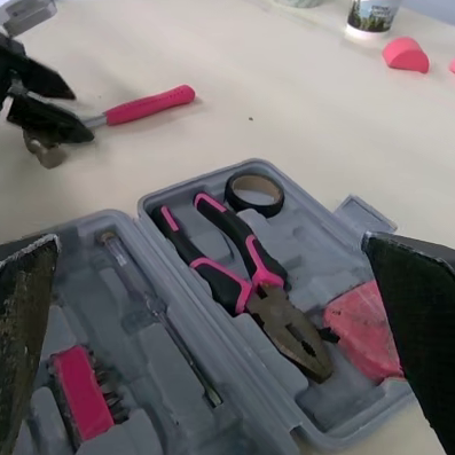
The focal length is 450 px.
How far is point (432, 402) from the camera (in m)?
0.077
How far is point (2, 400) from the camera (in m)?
0.070
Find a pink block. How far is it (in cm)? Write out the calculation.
Pixel: (403, 54)
Edge pixels: (384, 50), (426, 56)
Size in the image = √((426 - 384)² + (56 - 50)²) = 42 px
Actual size ≈ 4.8 cm
Distance from the camera = focal length · actual size / size in the image = 450 · 4.8 / 42 = 51.4 cm
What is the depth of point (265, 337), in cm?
24.8
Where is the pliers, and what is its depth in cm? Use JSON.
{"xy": [261, 296], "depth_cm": 27.1}
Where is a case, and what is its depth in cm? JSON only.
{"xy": [180, 445], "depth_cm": 21.1}
